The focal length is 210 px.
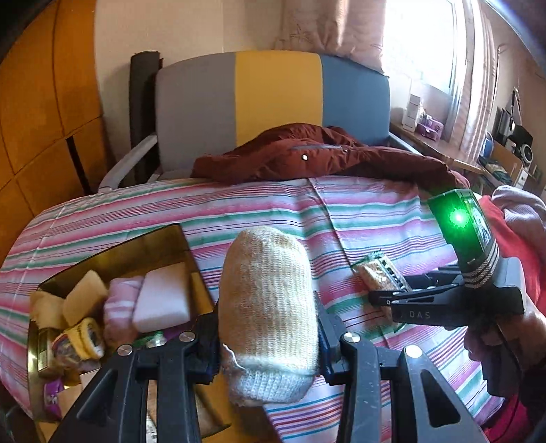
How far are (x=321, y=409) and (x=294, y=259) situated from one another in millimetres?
164

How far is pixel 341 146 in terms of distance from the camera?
497 mm

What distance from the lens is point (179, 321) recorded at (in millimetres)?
165

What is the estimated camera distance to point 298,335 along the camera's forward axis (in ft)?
0.231

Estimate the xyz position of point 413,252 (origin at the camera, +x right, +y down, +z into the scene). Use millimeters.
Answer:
(230, 45, 292)

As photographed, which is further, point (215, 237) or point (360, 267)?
point (215, 237)

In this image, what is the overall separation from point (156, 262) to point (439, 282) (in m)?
0.371

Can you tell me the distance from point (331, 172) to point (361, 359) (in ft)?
1.408

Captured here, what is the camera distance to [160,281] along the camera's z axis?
0.683 ft

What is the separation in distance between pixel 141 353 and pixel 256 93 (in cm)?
94.2

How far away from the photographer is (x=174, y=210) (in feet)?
1.169

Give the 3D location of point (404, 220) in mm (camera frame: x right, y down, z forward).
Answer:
(255, -8, 358)

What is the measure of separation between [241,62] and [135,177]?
2.543ft

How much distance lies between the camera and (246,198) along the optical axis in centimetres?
37.8

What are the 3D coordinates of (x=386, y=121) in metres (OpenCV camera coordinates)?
(0.565, -0.509, 0.877)

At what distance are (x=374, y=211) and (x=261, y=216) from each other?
8.38 inches

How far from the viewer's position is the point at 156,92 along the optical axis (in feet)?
2.425

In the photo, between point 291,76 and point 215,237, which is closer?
point 215,237

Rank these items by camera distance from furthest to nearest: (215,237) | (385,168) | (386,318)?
(385,168) > (215,237) > (386,318)

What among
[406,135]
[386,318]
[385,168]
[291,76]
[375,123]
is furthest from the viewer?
[406,135]

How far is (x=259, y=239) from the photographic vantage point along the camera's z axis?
3.67 inches

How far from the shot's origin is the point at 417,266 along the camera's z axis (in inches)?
10.71
